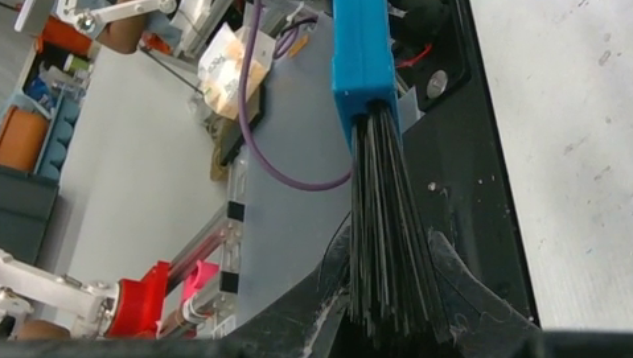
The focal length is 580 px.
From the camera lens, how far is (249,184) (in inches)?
38.28

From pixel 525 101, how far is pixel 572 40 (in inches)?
2.39

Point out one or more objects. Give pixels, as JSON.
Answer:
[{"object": "blue hand brush", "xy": [364, 52]}]

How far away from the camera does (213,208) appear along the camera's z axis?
3.000 m

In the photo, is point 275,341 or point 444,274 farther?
point 444,274

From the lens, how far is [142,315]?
1.100m

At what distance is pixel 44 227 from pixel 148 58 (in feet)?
3.660

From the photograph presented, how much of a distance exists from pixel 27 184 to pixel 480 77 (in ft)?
8.169

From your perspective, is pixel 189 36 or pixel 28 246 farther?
pixel 28 246

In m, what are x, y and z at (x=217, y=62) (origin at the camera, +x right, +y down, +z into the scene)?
(-0.176, -0.213, 1.083)

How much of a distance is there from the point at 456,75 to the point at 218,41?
2.128 ft

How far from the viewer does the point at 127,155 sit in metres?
2.950

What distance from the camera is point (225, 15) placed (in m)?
1.568

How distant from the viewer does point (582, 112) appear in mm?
397

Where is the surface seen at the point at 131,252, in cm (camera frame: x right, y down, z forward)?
(-81.7, 33.2, 274.0)

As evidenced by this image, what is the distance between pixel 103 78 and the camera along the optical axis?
3.093 meters

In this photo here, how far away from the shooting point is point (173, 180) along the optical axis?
9.776ft

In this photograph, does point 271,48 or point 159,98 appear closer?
point 271,48
